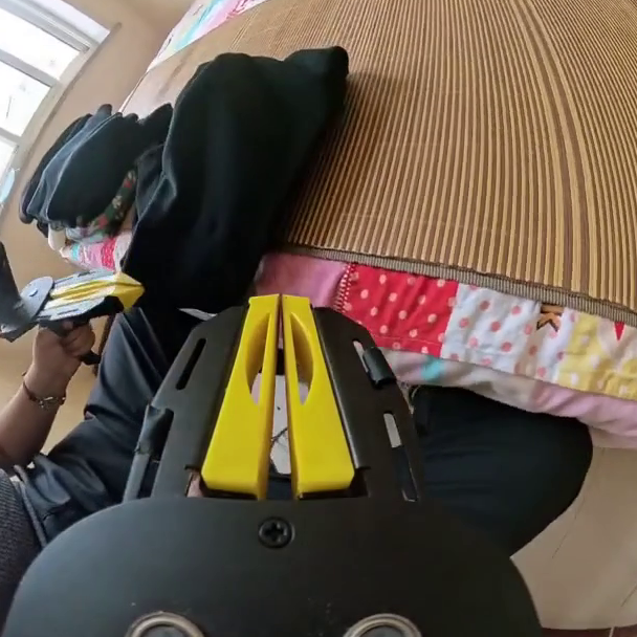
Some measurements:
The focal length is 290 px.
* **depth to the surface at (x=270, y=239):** 36.9 centimeters
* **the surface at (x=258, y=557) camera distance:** 4.1 centimeters
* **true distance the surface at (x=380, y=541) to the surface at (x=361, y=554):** 0.5 centimeters
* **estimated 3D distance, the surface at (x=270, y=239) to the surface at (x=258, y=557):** 36.3 centimeters
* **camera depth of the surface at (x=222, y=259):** 34.0 centimeters
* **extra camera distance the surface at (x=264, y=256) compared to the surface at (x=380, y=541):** 32.7 centimeters
